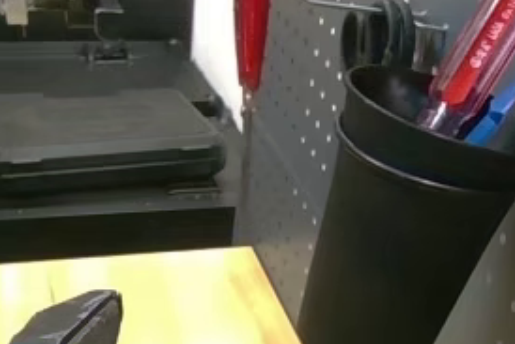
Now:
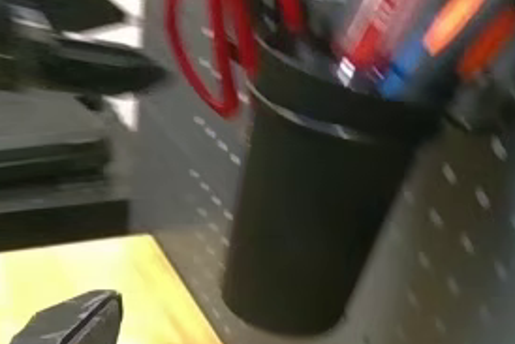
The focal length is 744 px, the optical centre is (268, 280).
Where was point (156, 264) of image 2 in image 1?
[253, 277]
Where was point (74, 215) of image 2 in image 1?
[182, 219]
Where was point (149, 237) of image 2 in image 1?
[249, 250]
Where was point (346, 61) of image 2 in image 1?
[438, 100]
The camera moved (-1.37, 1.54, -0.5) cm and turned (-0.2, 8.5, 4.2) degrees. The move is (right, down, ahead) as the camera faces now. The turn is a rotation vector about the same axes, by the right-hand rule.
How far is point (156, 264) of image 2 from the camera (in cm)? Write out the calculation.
In image 1: (253, 277)
Lens distortion: small
Corrected for the turn = (253, 277) rotated by (0.2, -8.5, -4.2) degrees = (141, 280)
Disparity in y = 280 - 264 = 16 px
Pixels from centre = 280 - 280 = 0 px
Depth = (focal length * move down - pixels from centre * move ahead) / disparity = (744 * 1.54 - 0 * (-0.5)) / 16 = (1145.76 - 0) / 16 = 1145.76 / 16 = 71.6 cm
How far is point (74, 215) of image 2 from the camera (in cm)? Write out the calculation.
In image 1: (182, 219)
Lens distortion: small
Corrected for the turn = (182, 219) rotated by (0.2, -8.5, -4.2) degrees = (63, 225)
Disparity in x = 63 - 74 = -11 px
Pixels from centre = 63 - 268 = -205 px
Depth = (focal length * move right - pixels from centre * move ahead) / disparity = (744 * (-1.37) - (-205) * (-0.5)) / (-11) = (-1019.28 - 102.5) / (-11) = -1121.78 / (-11) = 102.0 cm
